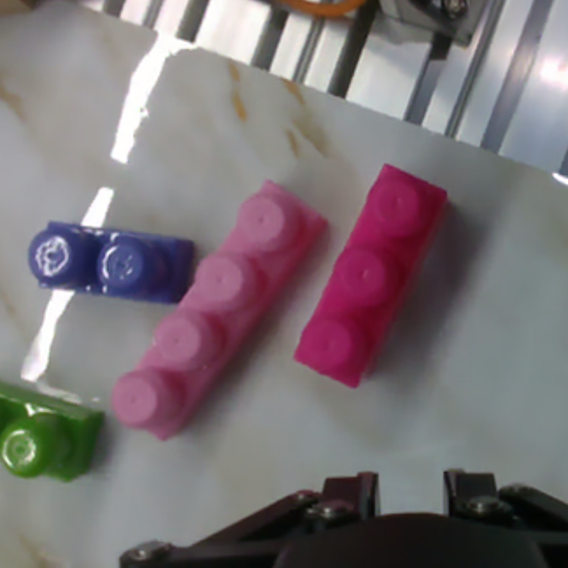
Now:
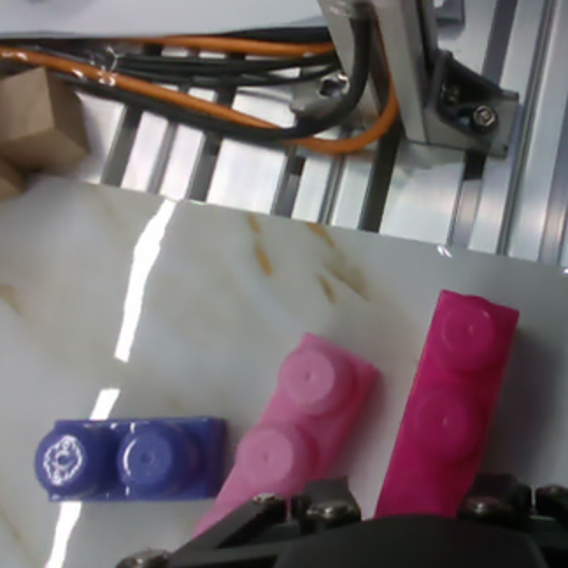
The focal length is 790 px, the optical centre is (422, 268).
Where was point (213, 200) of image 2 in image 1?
[200, 42]
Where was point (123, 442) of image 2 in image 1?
[103, 249]
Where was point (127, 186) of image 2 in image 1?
[125, 18]
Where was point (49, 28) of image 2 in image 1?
out of view
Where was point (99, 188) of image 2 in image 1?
[100, 16]
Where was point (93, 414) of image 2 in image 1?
[85, 217]
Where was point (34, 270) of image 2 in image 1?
[37, 84]
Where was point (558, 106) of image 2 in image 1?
[527, 1]
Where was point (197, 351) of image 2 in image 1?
[174, 179]
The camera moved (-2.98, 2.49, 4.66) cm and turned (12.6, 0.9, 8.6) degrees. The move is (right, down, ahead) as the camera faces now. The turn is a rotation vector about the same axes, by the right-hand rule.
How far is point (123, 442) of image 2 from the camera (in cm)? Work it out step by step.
In image 1: (103, 249)
Lens distortion: small
With the camera's turn undone = (103, 249) rotated by (-12.6, -0.9, -8.6) degrees = (94, 476)
Parallax in y = 476 - 442 = 34 px
Pixels from centre = 476 - 268 = 208 px
Depth = (focal length * move down - pixels from centre * move ahead) / parallax = (790 * 2.49 - 208 * 4.66) / 34 = (1967.1 - 969.28) / 34 = 997.82 / 34 = 29.3 cm
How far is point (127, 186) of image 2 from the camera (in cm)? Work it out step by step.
In image 1: (125, 18)
Lens distortion: small
With the camera's turn undone = (125, 18) rotated by (-12.6, -0.9, -8.6) degrees = (102, 244)
Parallax in y = 244 - 186 = 58 px
Pixels from centre = 244 - 268 = -24 px
Depth = (focal length * move down - pixels from centre * move ahead) / parallax = (790 * 2.49 - (-24) * 4.66) / 58 = (1967.1 - (-111.84)) / 58 = 2078.94 / 58 = 35.8 cm
